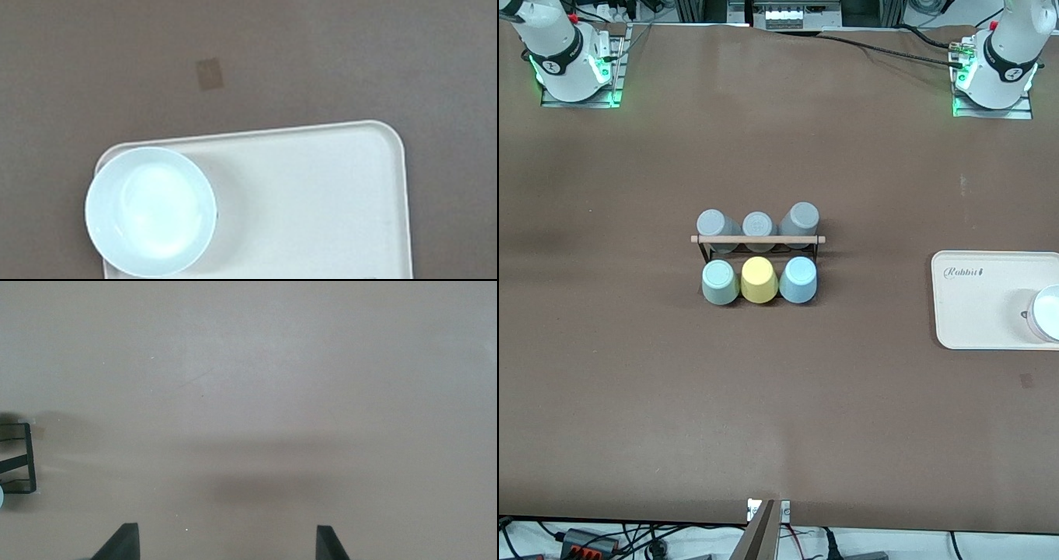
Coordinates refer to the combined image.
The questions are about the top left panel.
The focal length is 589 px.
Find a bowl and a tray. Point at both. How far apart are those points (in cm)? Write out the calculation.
Bowl: at (152, 211), depth ≈ 57.3 cm
Tray: at (300, 232), depth ≈ 59.0 cm
Difference across the image ≈ 14.8 cm
Depth difference = 59.0 - 57.3 = 1.7 cm
Distance = sqrt(difference across the image^2 + depth difference^2) = sqrt(14.8^2 + 1.7^2) = 14.9 cm
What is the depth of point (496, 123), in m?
0.581
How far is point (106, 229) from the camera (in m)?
0.554
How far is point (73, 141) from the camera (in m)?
0.586
